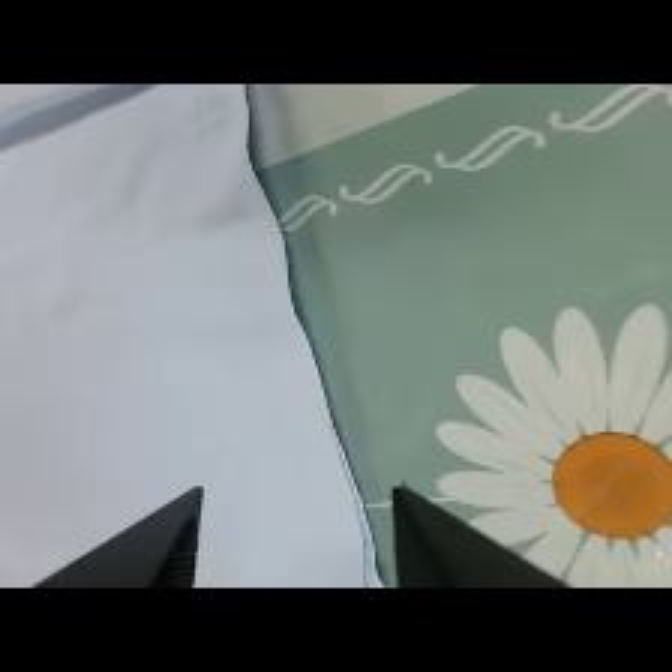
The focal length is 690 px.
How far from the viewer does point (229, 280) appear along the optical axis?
0.265m

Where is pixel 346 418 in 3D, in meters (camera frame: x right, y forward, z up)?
(0.021, 0.259, -0.017)

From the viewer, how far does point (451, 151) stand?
0.702 feet

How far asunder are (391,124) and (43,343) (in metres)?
0.188

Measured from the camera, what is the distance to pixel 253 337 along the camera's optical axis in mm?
266

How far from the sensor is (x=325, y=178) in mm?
235

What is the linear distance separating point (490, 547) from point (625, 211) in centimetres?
10.9

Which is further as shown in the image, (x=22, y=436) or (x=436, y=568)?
(x=22, y=436)

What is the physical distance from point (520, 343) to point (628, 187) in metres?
0.055

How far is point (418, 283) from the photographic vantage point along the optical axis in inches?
9.09

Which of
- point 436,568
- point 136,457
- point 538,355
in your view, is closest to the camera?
point 436,568

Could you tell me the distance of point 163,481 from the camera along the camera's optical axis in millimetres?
307

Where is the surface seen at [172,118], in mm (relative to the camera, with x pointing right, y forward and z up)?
(-45, 261, 97)

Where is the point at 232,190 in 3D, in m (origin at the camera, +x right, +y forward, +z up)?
(-0.022, 0.255, 0.068)

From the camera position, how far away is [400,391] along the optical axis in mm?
246

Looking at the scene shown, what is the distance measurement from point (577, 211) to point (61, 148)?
20.5 centimetres

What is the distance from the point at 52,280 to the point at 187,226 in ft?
0.259

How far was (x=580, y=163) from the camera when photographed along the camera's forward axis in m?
0.199

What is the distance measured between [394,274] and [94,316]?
0.455 ft

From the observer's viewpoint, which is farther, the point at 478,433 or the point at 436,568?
the point at 478,433

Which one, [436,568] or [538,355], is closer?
[436,568]

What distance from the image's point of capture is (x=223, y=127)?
0.824 feet

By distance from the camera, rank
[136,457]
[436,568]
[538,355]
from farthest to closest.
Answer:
[136,457] → [538,355] → [436,568]
